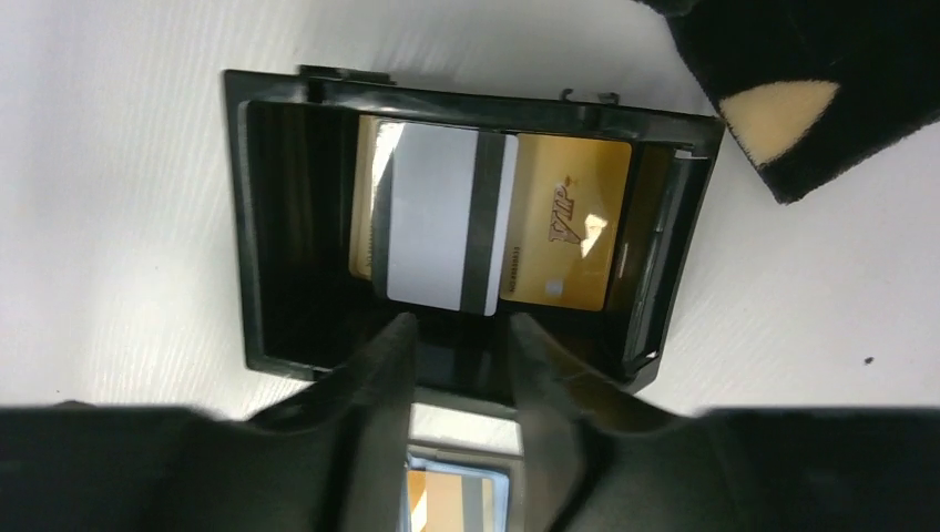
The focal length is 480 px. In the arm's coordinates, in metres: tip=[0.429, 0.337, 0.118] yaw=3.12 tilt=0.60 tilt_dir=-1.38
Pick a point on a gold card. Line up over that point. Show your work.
Gold card: pixel (572, 171)
Where the gripper would land: (488, 253)
Offset right in the picture: about 0.037 m
Offset up in the picture: about 0.037 m
Picture right, in the arm's axes = (cos(yaw), sin(yaw)) = (cos(3.12), sin(3.12)) = (-1.000, 0.022)
Picture up, in the arm's axes = (-sin(yaw), cos(yaw)) = (-0.022, -1.000)
Move = offset right * picture right + offset up * picture up = 0.037 * (-1.000, 0.022) + 0.037 * (-0.022, -1.000) = (-0.038, -0.036) m
New position = tip + move = (0.429, 0.337) + (-0.038, -0.036) = (0.391, 0.301) m
Length of the move = sqrt((-0.038)^2 + (-0.036)^2) = 0.052 m
Lined up before moving (within 0.02 m)? 0.052 >= 0.02, so no
